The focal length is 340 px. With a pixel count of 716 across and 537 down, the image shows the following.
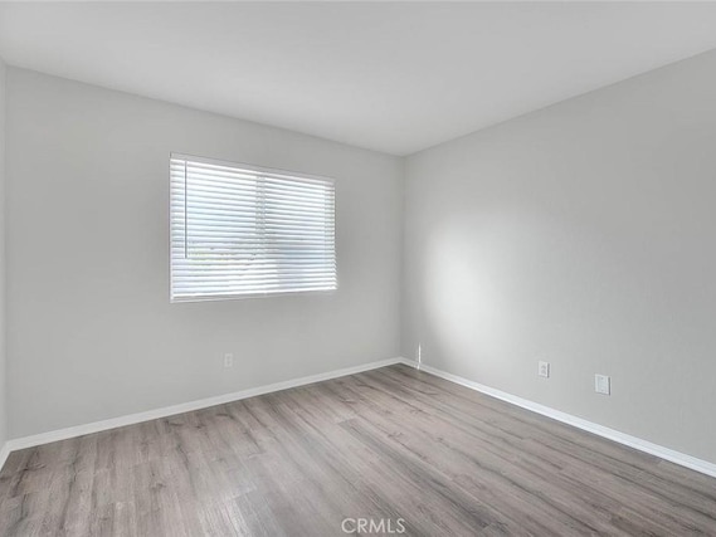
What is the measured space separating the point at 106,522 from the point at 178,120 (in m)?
2.69

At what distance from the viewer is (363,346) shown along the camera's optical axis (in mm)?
3924

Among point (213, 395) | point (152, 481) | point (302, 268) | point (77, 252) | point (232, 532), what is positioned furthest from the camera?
point (302, 268)

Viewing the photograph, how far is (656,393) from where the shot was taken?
2.30m

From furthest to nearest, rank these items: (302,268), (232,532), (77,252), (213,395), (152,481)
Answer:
(302,268)
(213,395)
(77,252)
(152,481)
(232,532)

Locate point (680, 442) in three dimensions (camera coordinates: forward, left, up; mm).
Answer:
(2201, -2025, -1093)

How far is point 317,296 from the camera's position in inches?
140

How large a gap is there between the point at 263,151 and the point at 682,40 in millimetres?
2985

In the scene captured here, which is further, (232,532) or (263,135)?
(263,135)

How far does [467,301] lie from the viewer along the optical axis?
3.48m

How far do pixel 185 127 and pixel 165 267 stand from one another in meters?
1.16

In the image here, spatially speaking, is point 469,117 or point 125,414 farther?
point 469,117

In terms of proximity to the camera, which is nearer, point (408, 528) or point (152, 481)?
point (408, 528)

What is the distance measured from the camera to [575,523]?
1676mm

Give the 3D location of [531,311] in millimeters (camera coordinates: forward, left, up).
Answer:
(2960, -1482, -366)

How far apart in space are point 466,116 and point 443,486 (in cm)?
283

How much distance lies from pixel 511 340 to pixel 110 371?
327 cm

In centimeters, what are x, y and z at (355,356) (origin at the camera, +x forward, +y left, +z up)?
(386, 3, -100)

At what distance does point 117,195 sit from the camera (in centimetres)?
250

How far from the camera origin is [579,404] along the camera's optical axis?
2.66m

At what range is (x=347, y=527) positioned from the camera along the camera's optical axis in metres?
1.62

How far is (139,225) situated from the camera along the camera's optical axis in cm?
258

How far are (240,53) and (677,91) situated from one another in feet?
8.95
